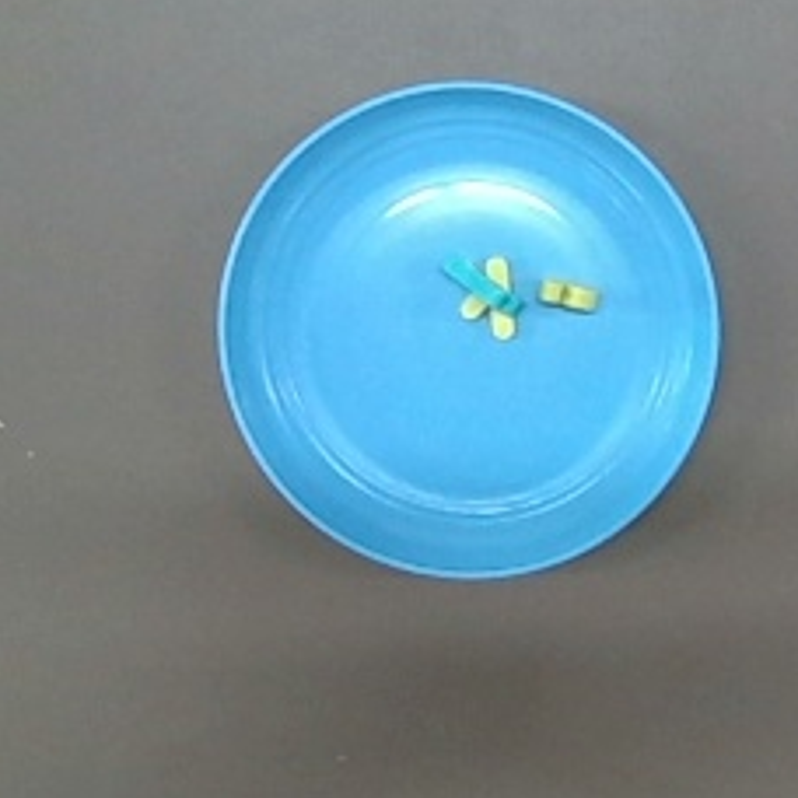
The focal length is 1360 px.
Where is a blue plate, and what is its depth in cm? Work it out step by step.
Position in the image: (460, 453)
Edge pixels: (222, 330), (719, 330)
Apparent size = 719 - 222 = 497 px
Actual size ≈ 19.7 cm
Depth = focal length × actual size / apparent size = 1360 × 19.7 / 497 = 53.9 cm
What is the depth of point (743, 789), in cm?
58.9
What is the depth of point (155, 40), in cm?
54.4
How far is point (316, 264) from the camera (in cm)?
54.6
